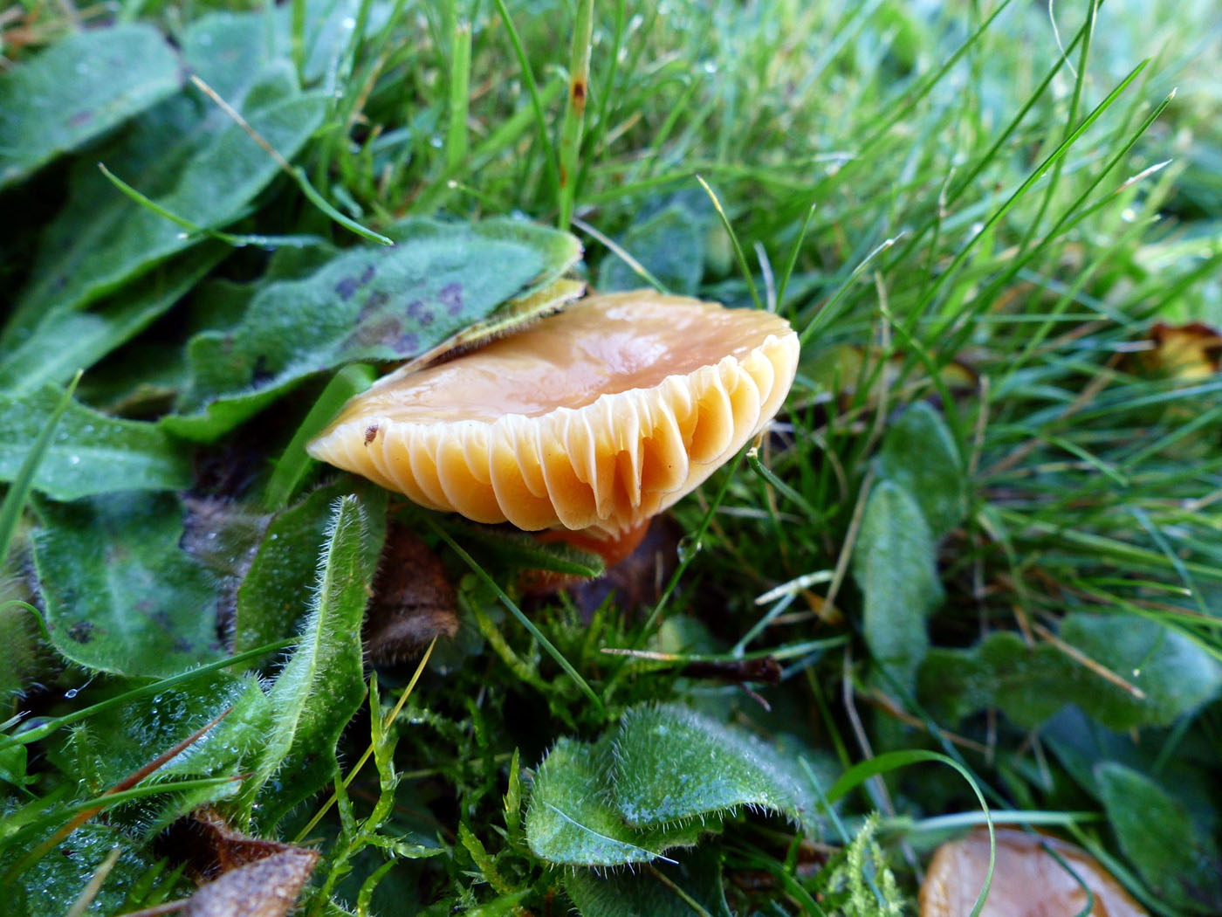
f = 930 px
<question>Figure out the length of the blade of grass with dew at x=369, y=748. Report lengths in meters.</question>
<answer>0.021</answer>
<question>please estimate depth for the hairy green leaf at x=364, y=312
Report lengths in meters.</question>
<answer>0.093</answer>
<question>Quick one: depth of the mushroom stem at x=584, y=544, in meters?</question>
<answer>0.090</answer>
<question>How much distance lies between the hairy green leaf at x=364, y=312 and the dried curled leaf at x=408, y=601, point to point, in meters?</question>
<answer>0.030</answer>
